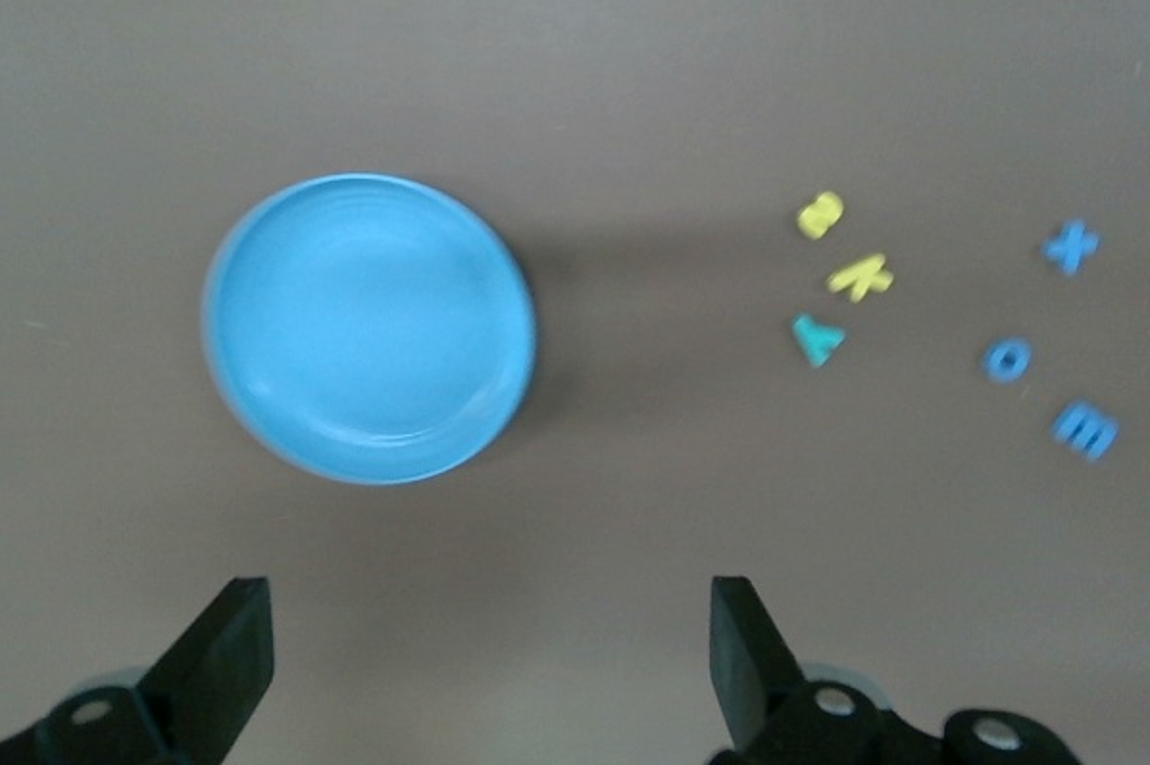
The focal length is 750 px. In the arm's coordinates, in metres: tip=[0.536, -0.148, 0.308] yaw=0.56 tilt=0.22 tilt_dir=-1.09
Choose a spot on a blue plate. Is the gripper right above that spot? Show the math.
Blue plate: pixel (372, 325)
Going straight down, the gripper lands at: (531, 261)
Error right in the image ≈ -0.101 m
Error up in the image ≈ -0.038 m
Image right, in the arm's axes = (cos(yaw), sin(yaw)) = (cos(0.56), sin(0.56)) = (0.847, 0.531)
Image up, in the arm's axes = (-sin(yaw), cos(yaw)) = (-0.531, 0.847)
Move = error right · image right + error up · image up = -0.101 · (0.847, 0.531) + (-0.038) · (-0.531, 0.847) = (-0.065, -0.086) m
Target = tip + move = (0.536, -0.148) + (-0.065, -0.086) = (0.471, -0.234) m
Distance to move = √((-0.065)² + (-0.086)²) = 0.108 m
Lined up (within 0.02 m)? 0.108 ≥ 0.02, so no
